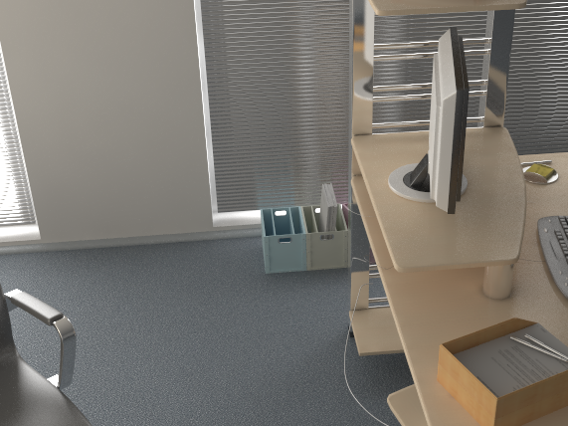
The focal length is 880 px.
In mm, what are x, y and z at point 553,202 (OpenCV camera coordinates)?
(903, -35, 2928)

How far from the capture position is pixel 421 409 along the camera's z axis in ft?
8.99

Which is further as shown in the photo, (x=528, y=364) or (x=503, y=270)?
(x=503, y=270)

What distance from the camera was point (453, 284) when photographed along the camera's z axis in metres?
2.54

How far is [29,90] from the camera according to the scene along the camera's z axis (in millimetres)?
3786

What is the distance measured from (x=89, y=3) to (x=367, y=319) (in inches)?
66.8

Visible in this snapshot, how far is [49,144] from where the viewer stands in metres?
3.92

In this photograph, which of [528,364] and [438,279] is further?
[438,279]

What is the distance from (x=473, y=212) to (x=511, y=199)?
15 centimetres

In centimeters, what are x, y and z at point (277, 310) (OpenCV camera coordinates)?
(-3, 41, 369)

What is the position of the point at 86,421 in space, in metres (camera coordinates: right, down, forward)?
(-0.53, 0.56, 2.38)

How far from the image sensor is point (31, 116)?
3.85 m

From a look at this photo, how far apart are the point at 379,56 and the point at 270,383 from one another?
1.27 meters

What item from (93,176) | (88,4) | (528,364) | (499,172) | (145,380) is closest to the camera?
(528,364)

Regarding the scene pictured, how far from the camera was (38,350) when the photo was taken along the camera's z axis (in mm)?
3512

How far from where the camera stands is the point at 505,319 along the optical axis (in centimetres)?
238

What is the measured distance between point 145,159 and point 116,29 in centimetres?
61

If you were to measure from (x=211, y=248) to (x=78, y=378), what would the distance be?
1002 millimetres

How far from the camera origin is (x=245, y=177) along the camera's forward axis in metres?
4.16

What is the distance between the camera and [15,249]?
414 centimetres

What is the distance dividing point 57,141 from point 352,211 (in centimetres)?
146

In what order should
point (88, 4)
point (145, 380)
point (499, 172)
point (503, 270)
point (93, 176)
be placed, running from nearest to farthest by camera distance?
point (503, 270)
point (499, 172)
point (145, 380)
point (88, 4)
point (93, 176)

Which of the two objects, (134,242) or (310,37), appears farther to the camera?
(134,242)
